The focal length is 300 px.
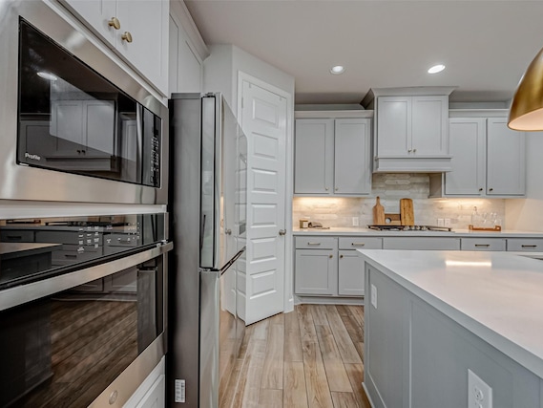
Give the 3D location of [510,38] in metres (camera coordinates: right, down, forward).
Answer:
(2.11, -1.46, 2.60)

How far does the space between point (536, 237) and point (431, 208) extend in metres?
1.12

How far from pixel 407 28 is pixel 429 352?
250 cm

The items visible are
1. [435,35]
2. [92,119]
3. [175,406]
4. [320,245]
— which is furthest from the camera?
[320,245]

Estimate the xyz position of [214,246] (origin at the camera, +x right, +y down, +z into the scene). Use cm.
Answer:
(-25, 18, 128)

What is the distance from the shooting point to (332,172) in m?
3.81

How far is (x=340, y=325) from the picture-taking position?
9.52ft

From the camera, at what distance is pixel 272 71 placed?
122 inches

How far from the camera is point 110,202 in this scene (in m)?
0.81

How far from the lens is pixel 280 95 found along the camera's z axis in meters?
3.16

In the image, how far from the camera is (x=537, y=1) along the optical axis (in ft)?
6.95

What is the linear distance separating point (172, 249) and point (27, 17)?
2.91 feet

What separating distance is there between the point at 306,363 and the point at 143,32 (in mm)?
2209

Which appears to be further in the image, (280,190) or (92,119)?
(280,190)

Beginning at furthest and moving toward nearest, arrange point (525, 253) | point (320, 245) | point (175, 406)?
point (320, 245) > point (525, 253) > point (175, 406)

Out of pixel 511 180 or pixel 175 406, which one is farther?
pixel 511 180

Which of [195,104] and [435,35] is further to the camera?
[435,35]

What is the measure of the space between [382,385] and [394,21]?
2.57 meters

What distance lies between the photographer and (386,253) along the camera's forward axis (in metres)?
1.79

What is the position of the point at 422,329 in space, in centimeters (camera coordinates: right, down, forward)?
(56, 46, 109)

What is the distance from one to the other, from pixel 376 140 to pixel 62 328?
144 inches

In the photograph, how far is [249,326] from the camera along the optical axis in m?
2.81

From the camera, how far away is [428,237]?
3.42 m
